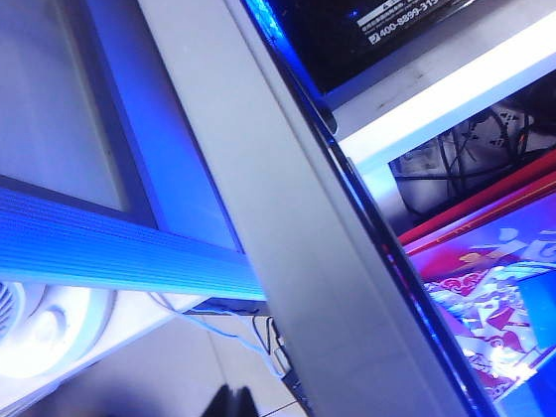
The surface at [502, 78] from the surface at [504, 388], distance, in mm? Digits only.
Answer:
599
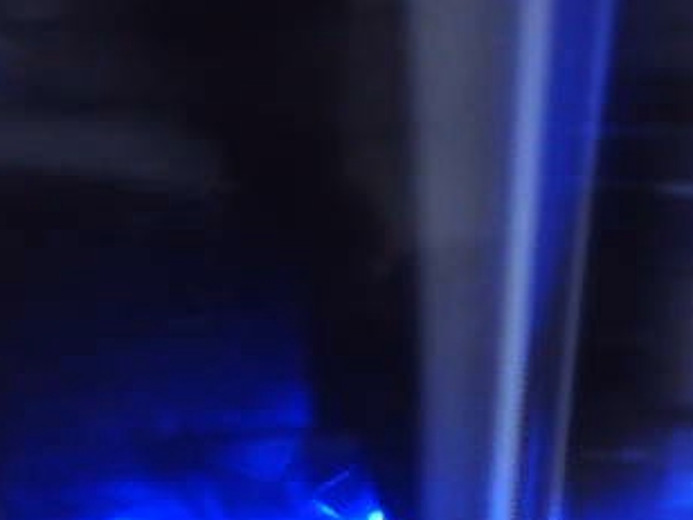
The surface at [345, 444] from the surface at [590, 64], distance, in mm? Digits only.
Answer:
45
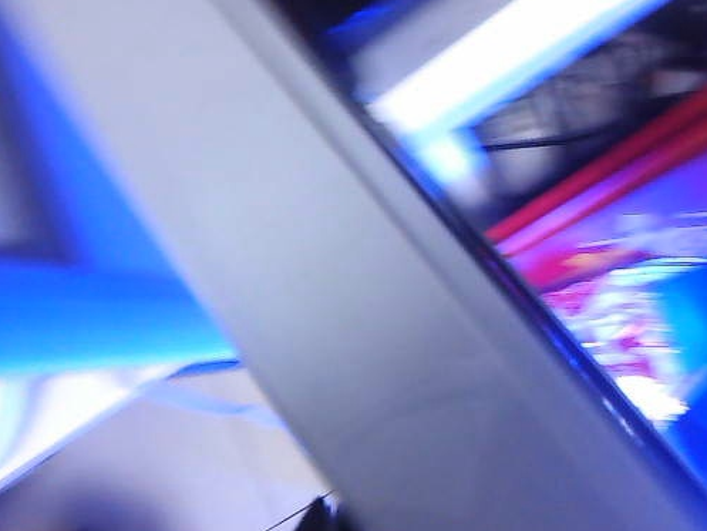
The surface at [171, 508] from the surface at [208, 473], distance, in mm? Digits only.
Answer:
111
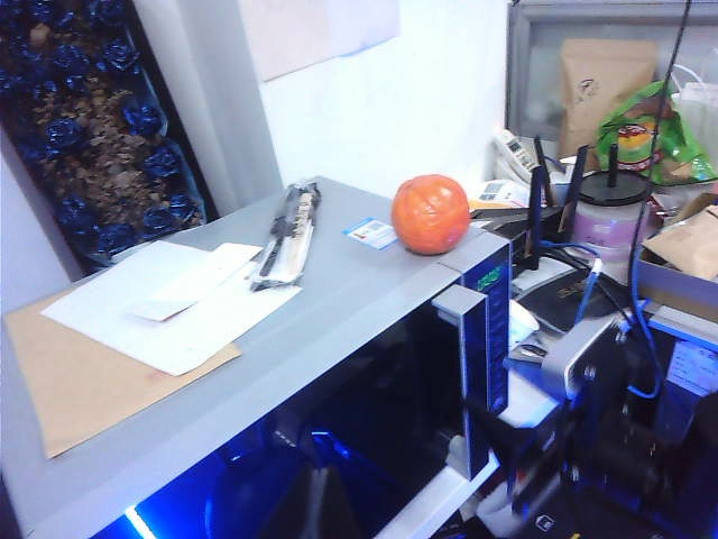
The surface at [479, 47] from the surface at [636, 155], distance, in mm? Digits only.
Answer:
367
